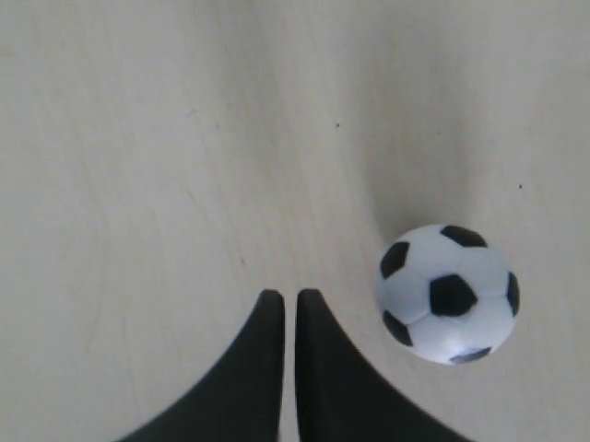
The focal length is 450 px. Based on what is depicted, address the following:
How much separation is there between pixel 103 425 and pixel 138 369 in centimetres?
2.5

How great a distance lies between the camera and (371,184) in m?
0.134

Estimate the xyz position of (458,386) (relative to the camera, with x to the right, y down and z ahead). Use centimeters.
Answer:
(5.0, 5.6, 13.9)

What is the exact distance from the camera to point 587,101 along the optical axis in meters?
0.124

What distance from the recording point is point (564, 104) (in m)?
0.125

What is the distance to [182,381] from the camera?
150 millimetres

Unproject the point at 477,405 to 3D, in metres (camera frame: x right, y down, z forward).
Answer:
(0.056, 0.062, 0.139)

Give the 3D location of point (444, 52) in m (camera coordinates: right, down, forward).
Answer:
(0.042, -0.041, 0.127)

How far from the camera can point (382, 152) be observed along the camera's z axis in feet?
0.435

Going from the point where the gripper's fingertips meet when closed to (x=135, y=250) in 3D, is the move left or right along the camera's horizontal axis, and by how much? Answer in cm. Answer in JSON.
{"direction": "left", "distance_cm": 5.0}

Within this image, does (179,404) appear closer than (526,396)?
Yes

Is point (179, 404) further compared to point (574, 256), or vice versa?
point (574, 256)

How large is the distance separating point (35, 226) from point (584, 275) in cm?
16.8

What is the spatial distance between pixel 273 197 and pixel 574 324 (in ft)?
0.311

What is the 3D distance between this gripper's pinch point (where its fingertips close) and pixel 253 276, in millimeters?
27

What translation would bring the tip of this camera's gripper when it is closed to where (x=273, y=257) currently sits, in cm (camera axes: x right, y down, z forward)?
(-0.6, -1.5, 2.1)

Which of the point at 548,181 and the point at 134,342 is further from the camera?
the point at 134,342

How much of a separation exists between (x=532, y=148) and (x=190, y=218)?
0.334 feet

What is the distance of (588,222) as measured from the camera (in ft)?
0.420

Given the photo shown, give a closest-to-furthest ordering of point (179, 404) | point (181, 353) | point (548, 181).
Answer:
1. point (179, 404)
2. point (548, 181)
3. point (181, 353)

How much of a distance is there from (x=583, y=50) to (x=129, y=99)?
129 mm

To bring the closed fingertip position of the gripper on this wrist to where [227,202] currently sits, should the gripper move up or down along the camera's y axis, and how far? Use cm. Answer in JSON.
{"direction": "up", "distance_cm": 3.2}

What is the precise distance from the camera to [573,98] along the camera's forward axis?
0.409 ft

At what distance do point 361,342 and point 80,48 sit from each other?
0.409 feet

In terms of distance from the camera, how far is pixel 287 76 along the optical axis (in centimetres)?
13.3

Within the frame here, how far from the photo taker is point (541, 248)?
130mm

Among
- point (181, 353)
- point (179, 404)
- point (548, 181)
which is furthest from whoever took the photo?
point (181, 353)
